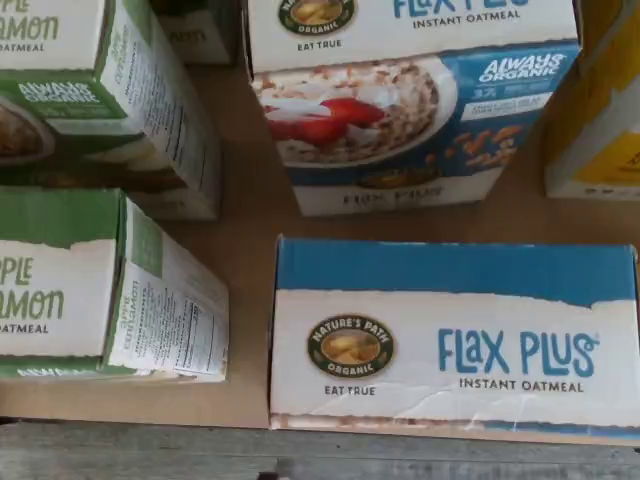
<question>Tell me the distance from the camera to the spot at pixel 566,138.
[1] 38 cm
[2] 11 cm
[3] 21 cm</question>
<answer>1</answer>
<question>Tell me the distance from the camera to the spot at pixel 238,294.
[1] 86 cm
[2] 41 cm</question>
<answer>2</answer>
<question>Tell me the distance from the camera to the spot at pixel 82,352.
[1] 43 cm
[2] 88 cm
[3] 21 cm
[4] 10 cm</question>
<answer>3</answer>
<question>Tell me the distance from the camera to the spot at pixel 509,270.
[1] 21 cm
[2] 42 cm</question>
<answer>1</answer>
<question>Tell me the distance from the camera to the spot at pixel 179,102.
[1] 33 cm
[2] 70 cm
[3] 148 cm
[4] 313 cm</question>
<answer>1</answer>
<question>Tell me the distance from the camera to the spot at pixel 51,413.
[1] 41 cm
[2] 29 cm</question>
<answer>1</answer>
<question>Say the depth of the spot at pixel 514,65.
[1] 13 cm
[2] 44 cm
[3] 23 cm</question>
<answer>3</answer>
